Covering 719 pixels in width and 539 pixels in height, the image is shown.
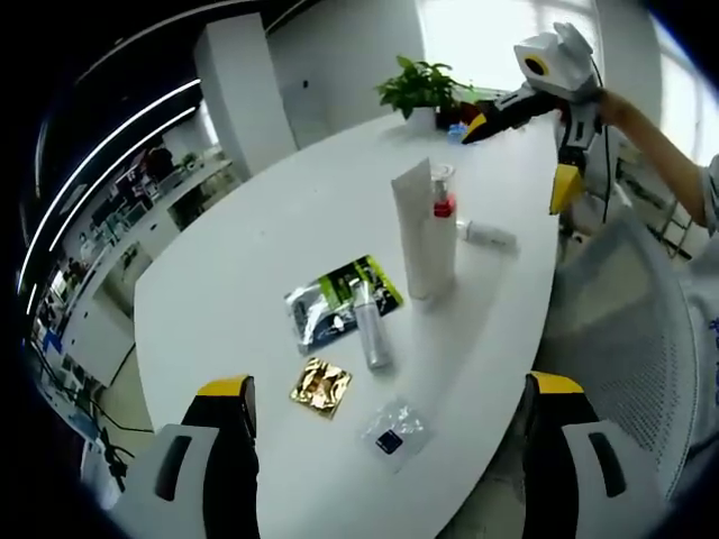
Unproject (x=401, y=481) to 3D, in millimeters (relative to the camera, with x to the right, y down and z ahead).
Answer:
(19, 203, 172)

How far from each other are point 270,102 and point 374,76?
1204mm

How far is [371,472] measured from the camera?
0.599ft

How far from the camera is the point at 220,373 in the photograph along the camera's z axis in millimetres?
284

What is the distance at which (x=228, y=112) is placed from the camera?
63.25 inches

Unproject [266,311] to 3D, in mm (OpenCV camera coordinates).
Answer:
(-189, 57, 354)

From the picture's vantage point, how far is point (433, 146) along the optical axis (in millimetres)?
756

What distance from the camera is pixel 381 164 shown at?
0.69 meters

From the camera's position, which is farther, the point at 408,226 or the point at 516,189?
the point at 516,189

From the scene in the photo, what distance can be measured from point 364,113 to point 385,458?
9.508 ft

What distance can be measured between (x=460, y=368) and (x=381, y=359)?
91 millimetres

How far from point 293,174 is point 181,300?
598mm

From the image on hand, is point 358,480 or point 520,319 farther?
point 520,319

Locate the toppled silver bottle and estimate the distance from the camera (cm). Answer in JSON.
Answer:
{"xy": [367, 323], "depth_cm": 27.6}

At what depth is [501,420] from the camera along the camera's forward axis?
195 mm

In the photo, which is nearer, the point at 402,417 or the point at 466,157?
the point at 402,417

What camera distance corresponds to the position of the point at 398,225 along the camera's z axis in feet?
1.46

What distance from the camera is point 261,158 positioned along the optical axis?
221.8cm
